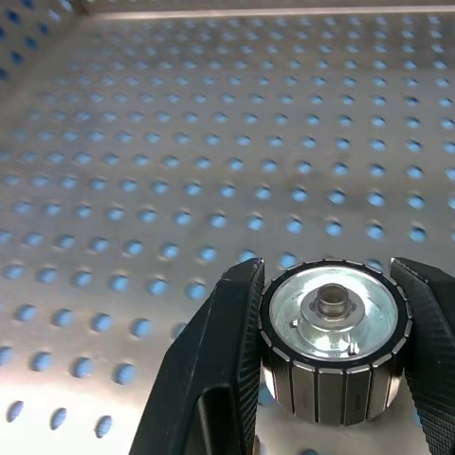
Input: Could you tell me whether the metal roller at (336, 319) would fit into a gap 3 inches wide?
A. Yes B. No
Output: A. Yes
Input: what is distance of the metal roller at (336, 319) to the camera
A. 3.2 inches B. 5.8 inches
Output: A. 3.2 inches
